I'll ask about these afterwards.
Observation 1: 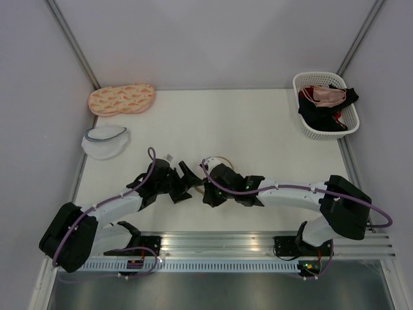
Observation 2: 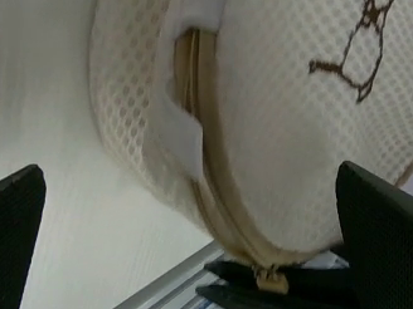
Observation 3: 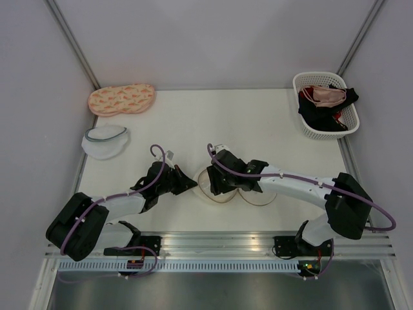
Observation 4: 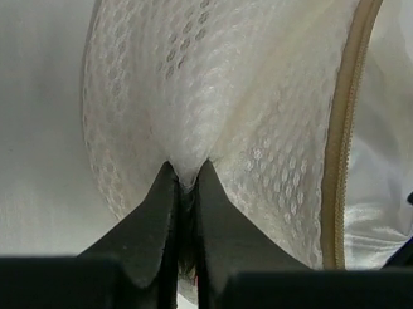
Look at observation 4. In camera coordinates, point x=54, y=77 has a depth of 14.9 centimeters.
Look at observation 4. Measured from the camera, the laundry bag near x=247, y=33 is 13.6 centimeters away.
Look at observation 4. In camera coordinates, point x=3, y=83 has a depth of 13.6 centimeters.
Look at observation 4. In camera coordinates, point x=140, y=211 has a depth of 10.6 centimeters.
